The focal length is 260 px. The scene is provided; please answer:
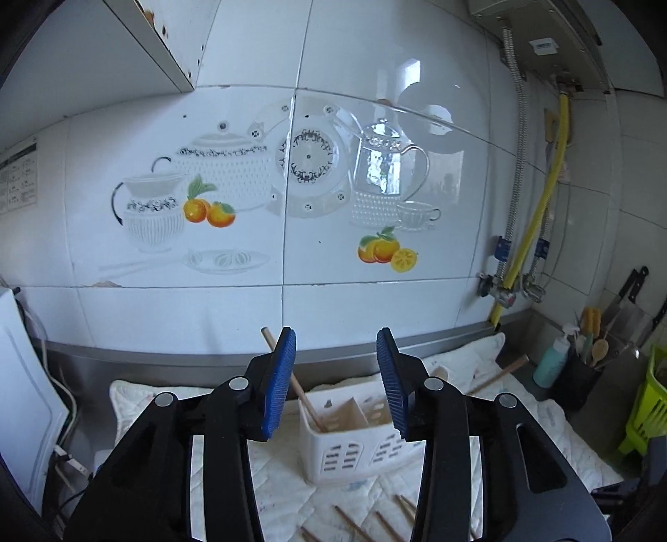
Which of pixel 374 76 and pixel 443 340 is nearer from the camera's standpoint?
pixel 374 76

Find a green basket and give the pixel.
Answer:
(646, 409)

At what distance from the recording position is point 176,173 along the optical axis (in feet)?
0.795

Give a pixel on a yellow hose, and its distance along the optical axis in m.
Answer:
[538, 217], 0.370 m

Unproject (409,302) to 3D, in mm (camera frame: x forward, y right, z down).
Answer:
(409, 120, 55)

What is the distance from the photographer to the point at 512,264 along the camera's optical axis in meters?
0.454

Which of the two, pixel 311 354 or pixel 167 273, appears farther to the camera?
pixel 311 354

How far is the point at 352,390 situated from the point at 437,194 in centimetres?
29.7

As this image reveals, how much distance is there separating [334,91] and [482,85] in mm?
283

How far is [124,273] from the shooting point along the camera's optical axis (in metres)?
0.255

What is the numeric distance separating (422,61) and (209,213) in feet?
1.212

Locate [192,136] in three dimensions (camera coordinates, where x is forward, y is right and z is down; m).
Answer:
(0.233, -0.165, -0.153)

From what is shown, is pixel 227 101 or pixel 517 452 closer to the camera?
pixel 517 452

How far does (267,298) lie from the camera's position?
1.089 ft

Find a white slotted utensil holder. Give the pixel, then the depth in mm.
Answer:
(354, 442), 220 mm

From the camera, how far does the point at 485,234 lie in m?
0.413

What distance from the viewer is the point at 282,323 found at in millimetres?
351

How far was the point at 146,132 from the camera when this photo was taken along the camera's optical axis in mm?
210

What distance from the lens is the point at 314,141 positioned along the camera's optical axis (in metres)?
0.281

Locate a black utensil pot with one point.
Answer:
(575, 384)

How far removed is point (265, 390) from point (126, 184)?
1.014ft
